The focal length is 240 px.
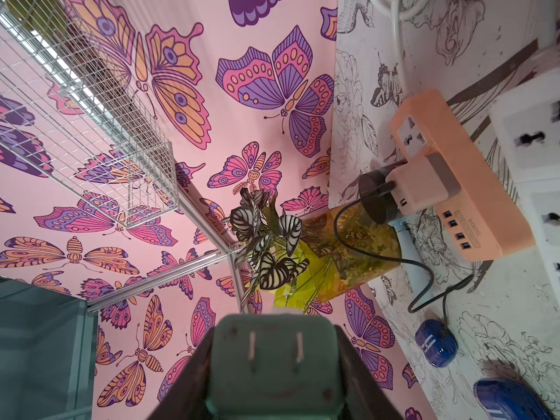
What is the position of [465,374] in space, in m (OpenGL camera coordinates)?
(0.281, -0.233, -0.371)

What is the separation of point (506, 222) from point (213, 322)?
2.675 ft

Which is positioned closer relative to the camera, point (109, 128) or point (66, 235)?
point (109, 128)

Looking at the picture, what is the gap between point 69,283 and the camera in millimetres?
755

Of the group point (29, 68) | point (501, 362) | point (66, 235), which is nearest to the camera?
point (501, 362)

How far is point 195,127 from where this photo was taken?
0.475 m

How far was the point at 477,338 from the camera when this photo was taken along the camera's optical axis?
31.5cm

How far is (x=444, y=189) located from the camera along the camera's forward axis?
21.1cm

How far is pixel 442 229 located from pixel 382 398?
0.979ft

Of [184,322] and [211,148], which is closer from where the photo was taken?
[211,148]

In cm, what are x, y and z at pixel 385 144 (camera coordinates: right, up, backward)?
(15.7, 9.2, -35.6)

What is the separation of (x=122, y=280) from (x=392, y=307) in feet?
2.885

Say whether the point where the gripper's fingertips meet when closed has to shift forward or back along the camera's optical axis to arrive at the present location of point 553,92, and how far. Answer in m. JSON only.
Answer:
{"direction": "forward", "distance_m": 0.035}

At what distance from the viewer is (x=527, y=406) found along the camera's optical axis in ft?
0.820

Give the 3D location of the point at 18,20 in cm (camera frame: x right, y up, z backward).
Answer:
(-26.6, 17.9, -22.8)

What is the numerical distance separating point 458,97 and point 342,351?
24.1 cm

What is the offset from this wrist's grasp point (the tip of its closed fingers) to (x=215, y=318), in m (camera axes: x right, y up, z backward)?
(-0.221, -0.298, -0.717)

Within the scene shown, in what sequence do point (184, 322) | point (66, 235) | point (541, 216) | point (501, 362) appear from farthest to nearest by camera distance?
1. point (184, 322)
2. point (66, 235)
3. point (501, 362)
4. point (541, 216)

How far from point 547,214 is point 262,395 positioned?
0.659 ft

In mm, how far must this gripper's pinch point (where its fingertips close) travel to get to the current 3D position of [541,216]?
189

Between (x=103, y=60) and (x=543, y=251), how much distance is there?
0.531m

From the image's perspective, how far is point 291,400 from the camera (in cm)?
7.1

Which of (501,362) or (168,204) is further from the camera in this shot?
(168,204)

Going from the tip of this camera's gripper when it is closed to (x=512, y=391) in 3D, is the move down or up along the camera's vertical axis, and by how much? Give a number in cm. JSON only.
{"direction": "down", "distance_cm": 12.9}

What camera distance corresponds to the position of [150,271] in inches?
33.57

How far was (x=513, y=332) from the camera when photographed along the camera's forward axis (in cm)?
25.4

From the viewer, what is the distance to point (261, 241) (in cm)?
35.5
